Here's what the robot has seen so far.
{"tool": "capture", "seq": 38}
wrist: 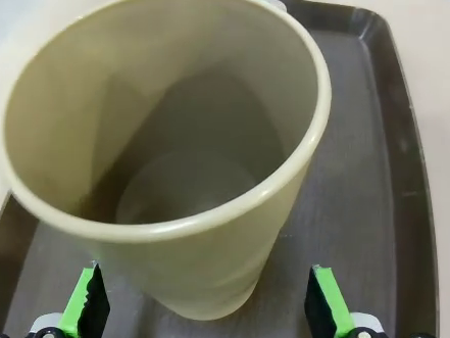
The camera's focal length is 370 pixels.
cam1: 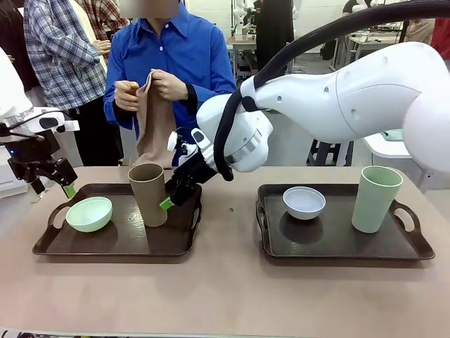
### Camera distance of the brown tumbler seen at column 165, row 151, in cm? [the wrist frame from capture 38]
16.7cm.

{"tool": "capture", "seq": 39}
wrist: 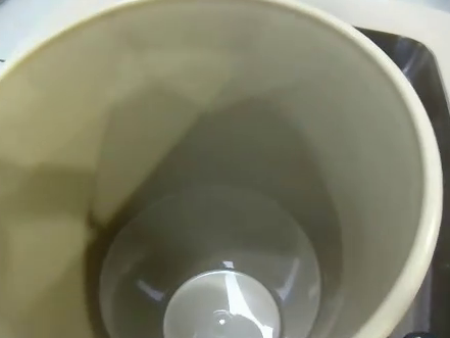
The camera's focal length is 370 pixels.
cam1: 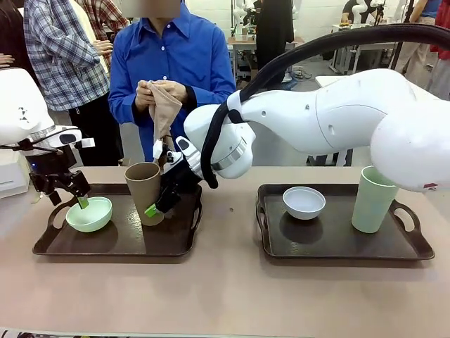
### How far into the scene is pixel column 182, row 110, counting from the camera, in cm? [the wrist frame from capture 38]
15.3cm.

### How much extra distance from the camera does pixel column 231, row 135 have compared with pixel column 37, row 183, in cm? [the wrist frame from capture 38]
5.5cm.

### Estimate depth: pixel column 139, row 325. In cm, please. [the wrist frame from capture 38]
20.6cm.

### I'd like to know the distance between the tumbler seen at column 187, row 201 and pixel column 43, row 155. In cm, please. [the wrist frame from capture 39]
6.8cm.

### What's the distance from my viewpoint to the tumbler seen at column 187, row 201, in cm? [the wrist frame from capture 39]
16.0cm.

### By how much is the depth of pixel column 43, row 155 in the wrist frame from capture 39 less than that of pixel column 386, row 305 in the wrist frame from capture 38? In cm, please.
9.5cm.

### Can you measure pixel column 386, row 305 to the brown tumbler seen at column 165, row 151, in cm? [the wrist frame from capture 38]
16.2cm.

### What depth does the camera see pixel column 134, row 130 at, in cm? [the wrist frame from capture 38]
15.1cm.

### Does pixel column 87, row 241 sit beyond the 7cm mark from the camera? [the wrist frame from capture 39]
Yes.

